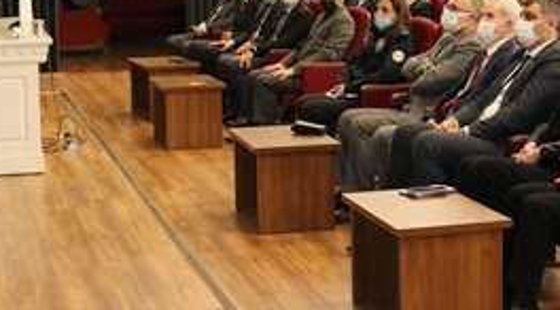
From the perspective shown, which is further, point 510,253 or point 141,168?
point 141,168

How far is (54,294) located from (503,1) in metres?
2.71

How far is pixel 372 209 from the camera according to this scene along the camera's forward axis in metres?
5.61

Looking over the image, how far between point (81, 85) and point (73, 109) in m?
2.71

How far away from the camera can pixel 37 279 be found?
580 centimetres

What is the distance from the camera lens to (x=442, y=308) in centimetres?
538

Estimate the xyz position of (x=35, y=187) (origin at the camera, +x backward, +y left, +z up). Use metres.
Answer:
(-7.91, 1.28, -0.17)

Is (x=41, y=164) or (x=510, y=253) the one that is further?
(x=41, y=164)

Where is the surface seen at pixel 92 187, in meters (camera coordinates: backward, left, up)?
(-7.90, 0.98, -0.17)

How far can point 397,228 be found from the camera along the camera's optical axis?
5.25 meters

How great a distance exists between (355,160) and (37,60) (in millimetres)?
1913

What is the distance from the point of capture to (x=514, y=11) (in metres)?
7.01

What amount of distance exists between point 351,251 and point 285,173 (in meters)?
0.91

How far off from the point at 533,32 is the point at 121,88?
850 cm

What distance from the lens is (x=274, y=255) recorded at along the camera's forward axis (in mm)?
6964

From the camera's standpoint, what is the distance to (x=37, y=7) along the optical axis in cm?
1632

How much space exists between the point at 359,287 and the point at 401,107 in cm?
215

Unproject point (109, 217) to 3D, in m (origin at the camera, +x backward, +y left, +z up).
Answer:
(-7.06, 0.80, -0.29)

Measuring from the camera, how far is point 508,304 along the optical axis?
18.3 feet

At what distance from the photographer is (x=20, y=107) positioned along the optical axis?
830 centimetres
